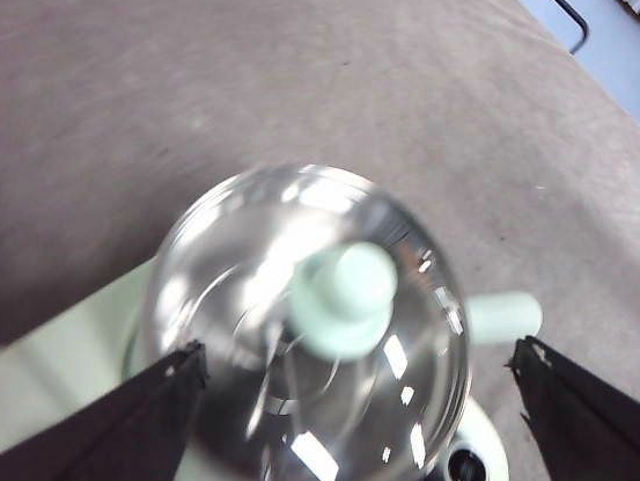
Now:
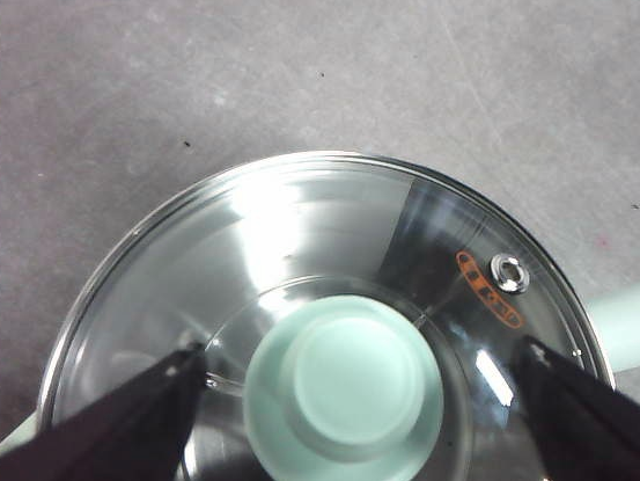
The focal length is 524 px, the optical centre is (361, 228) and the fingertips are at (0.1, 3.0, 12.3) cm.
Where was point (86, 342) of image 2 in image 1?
[186, 249]
